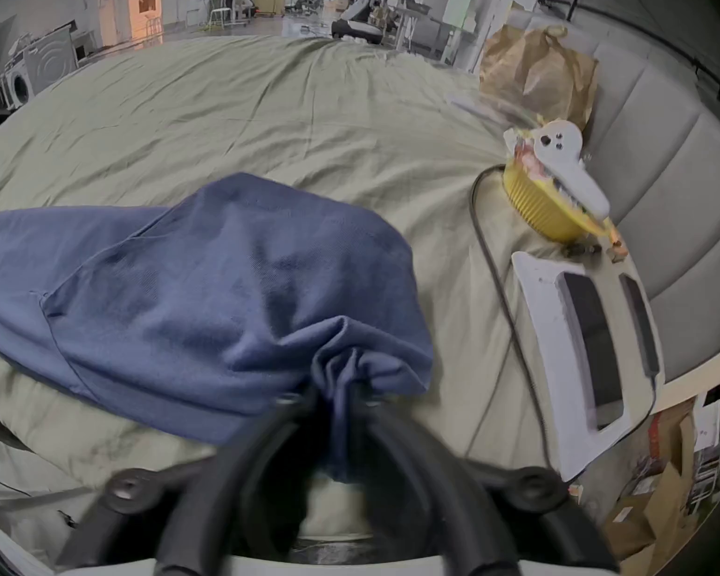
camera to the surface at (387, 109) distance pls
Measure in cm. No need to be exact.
around 33 centimeters
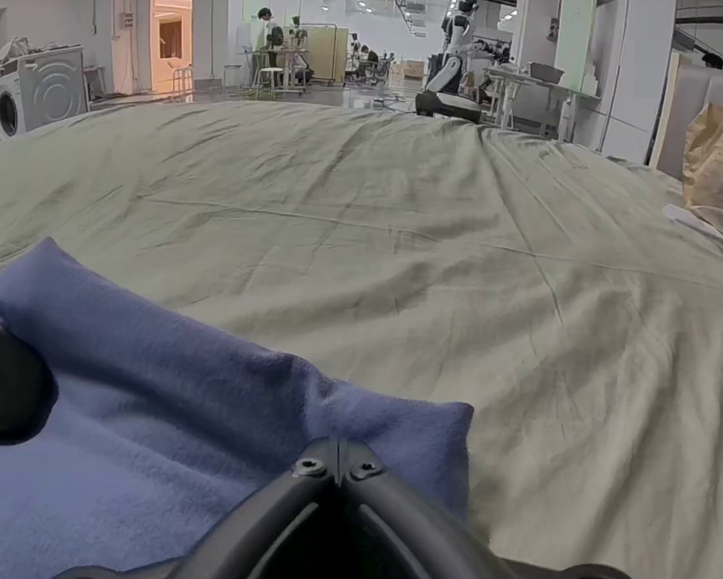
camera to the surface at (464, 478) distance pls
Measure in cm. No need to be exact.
around 11 centimeters
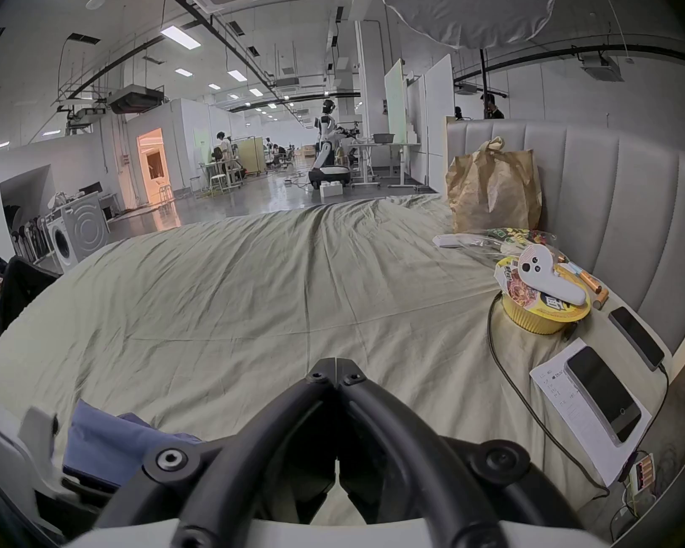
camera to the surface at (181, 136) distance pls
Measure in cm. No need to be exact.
around 488 centimeters
